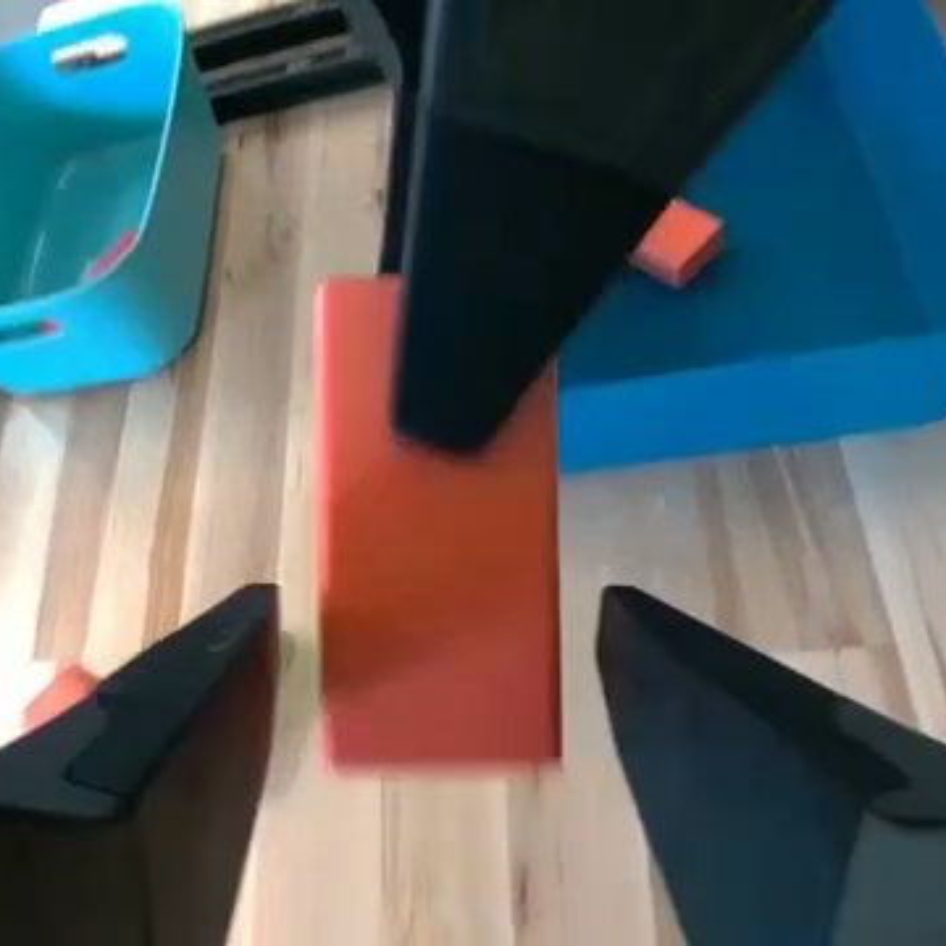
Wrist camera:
how to center the jaws on the orange block seen at 440,568? left or right, up or down, how much
[mm] Answer in a sentence.
You point straight at the orange block seen at 440,568 after moving 3 millimetres left and 12 millimetres up.
Along the viewing direction, how far away is the orange block seen at 440,568, in mm? Answer in a sentence.
In camera coordinates, the orange block seen at 440,568 has a depth of 98 millimetres.
